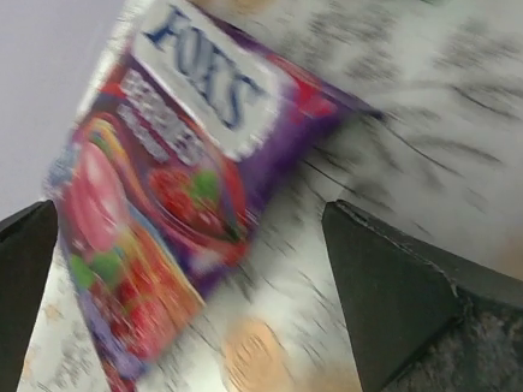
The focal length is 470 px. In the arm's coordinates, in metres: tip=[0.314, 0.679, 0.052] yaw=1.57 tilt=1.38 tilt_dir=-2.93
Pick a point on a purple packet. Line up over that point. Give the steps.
Purple packet: at (176, 221)
Where the gripper would land: (223, 221)
Offset right in the image: about -0.020 m
Offset up in the image: about 0.004 m
Image right, in the arm's axes = (cos(yaw), sin(yaw)) = (cos(1.57), sin(1.57)) = (0.001, 1.000)
Image up, in the arm's axes = (-sin(yaw), cos(yaw)) = (-1.000, 0.001)
Move = offset right * image right + offset up * image up = -0.020 * (0.001, 1.000) + 0.004 * (-1.000, 0.001) = (-0.004, -0.020) m
Target = tip + move = (0.314, 0.679) + (-0.004, -0.020) = (0.310, 0.659) m
Length of the move = sqrt((-0.004)^2 + (-0.020)^2) = 0.02040 m
Lined up before moving (within 0.02 m)? 0.02040 >= 0.02, so no
